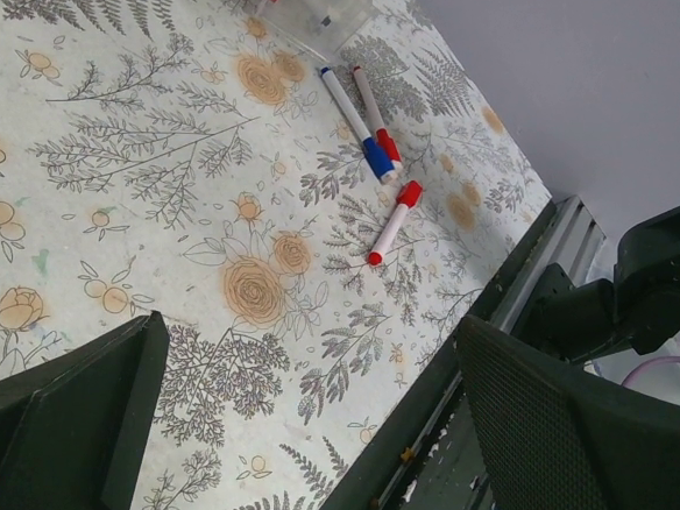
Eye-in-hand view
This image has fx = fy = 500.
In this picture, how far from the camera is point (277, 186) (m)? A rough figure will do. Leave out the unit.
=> 0.33
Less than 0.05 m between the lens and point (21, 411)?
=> No
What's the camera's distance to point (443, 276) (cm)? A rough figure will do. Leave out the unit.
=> 41
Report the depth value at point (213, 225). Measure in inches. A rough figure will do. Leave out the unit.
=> 11
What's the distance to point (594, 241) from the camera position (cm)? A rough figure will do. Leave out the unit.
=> 68
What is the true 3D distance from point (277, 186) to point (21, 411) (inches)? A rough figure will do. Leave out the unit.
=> 10
